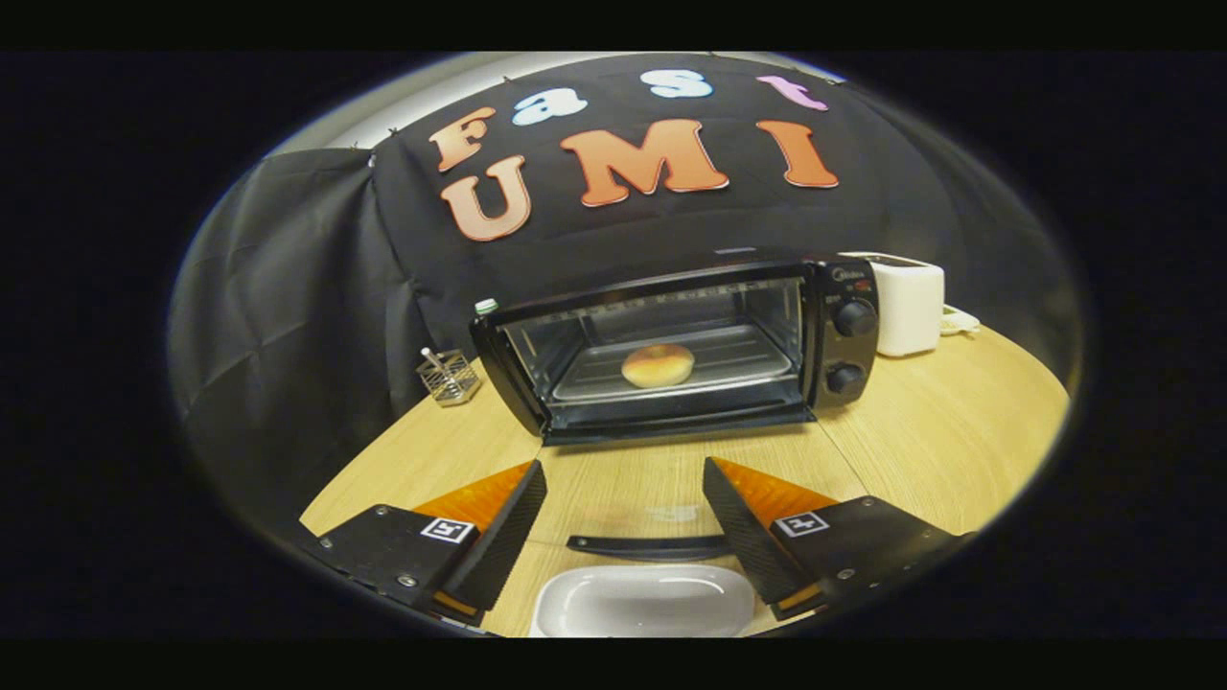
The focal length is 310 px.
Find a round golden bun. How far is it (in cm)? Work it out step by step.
Position in the image: (658, 365)
Opposite edges: (621, 366), (693, 366)
Apparent size = 693 - 621 = 72 px
Actual size ≈ 7.3 cm
Depth = focal length · actual size / apparent size = 310 · 7.3 / 72 = 31.4 cm
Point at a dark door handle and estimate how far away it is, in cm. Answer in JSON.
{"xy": [647, 547], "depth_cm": 19.4}
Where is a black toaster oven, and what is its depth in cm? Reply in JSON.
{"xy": [844, 316], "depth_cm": 20.9}
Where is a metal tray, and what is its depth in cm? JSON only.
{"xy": [738, 359], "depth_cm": 32.2}
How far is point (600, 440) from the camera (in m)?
0.319
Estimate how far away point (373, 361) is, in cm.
75.8
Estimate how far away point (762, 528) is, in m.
0.080
